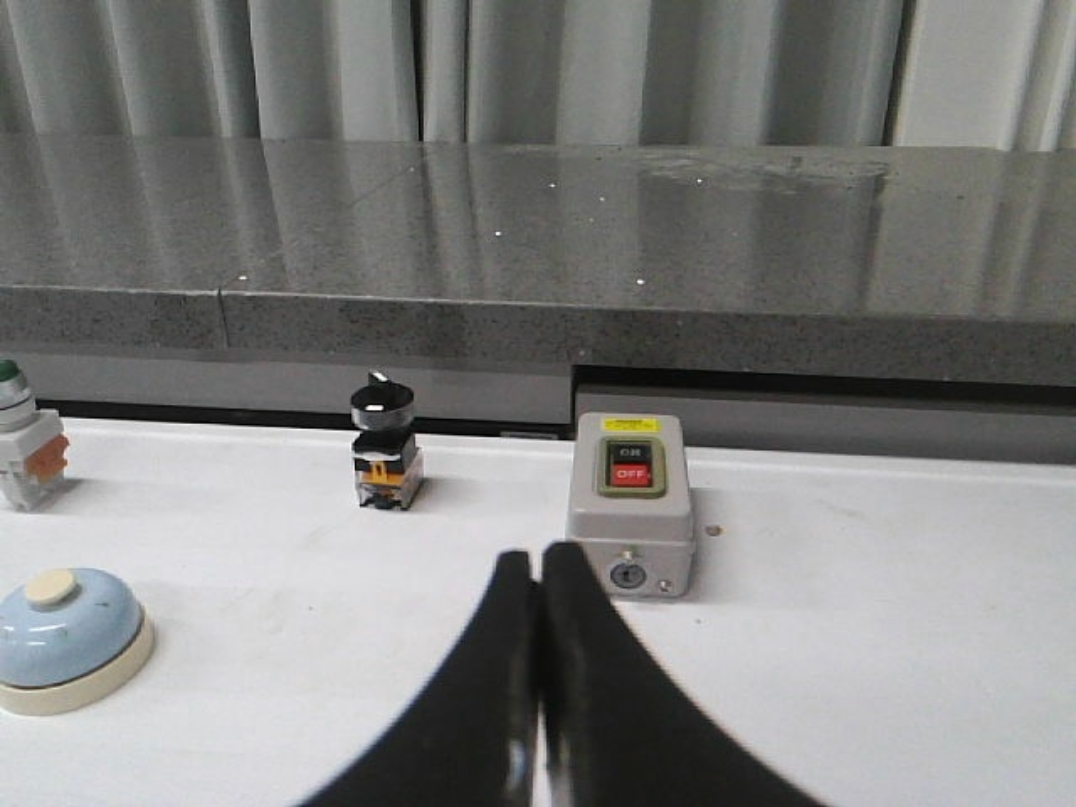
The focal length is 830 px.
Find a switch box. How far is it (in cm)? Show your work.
Pixel: (629, 503)
Edges: (570, 504), (690, 504)
Size in pixels = 690 - 570 = 120 px
True size ≈ 5.5 cm
Distance = focal length * true size / size in pixels = 830 * 5.5 / 120 = 38.0 cm
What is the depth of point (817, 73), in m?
1.05
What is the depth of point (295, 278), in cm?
54.8
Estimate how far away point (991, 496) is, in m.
0.48
